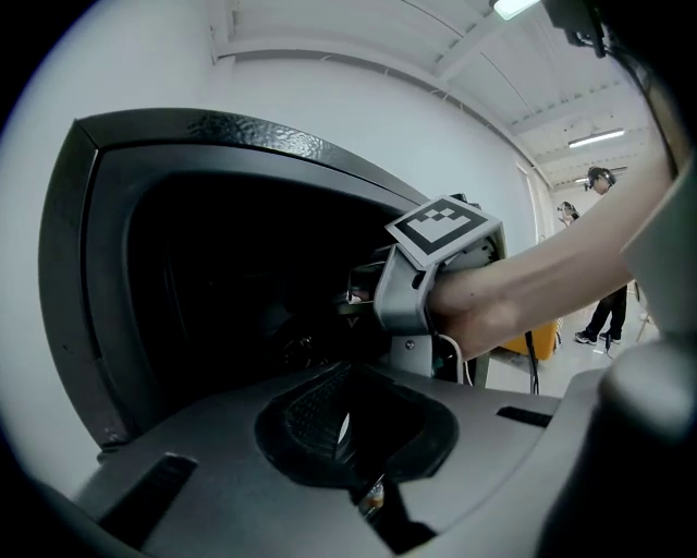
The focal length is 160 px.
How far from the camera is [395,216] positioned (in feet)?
0.430

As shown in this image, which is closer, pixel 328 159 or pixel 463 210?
pixel 328 159

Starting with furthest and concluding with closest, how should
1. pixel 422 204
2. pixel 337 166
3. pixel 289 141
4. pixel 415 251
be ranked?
1. pixel 422 204
2. pixel 415 251
3. pixel 337 166
4. pixel 289 141

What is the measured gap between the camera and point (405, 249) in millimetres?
106

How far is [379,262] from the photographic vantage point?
0.126 metres

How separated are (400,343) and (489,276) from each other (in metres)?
0.077

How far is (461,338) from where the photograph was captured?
0.101 m

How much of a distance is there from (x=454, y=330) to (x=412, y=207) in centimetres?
11.5

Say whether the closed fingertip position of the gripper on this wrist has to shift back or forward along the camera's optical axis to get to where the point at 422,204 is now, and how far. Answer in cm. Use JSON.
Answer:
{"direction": "forward", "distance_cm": 5.1}

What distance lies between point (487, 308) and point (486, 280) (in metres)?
0.020

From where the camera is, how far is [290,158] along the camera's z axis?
59mm

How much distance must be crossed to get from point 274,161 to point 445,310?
0.425 feet

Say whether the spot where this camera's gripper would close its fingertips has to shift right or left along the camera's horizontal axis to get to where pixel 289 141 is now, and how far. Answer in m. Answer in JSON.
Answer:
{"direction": "left", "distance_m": 0.035}

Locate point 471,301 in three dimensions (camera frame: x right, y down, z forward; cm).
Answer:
(8.2, 1.5, 9.6)

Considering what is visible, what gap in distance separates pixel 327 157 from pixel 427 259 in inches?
3.11

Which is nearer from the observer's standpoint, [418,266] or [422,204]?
[418,266]

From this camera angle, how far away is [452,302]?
0.101 meters

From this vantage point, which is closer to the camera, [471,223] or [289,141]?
[289,141]

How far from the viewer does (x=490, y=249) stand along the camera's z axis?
10.1 centimetres

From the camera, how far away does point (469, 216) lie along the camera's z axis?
96mm

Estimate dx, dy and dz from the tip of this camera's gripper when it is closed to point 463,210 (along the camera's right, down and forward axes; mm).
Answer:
(76, -104, -8)

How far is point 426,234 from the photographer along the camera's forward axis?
105 mm

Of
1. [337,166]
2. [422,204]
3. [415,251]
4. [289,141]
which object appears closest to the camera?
[289,141]

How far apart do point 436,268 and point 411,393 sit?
2.63 inches

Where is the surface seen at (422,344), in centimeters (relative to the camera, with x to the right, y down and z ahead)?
(4.2, 3.8, 8.7)

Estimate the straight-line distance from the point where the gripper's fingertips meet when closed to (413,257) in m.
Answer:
0.075

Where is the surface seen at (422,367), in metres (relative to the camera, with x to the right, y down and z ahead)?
(0.041, 0.050, 0.082)
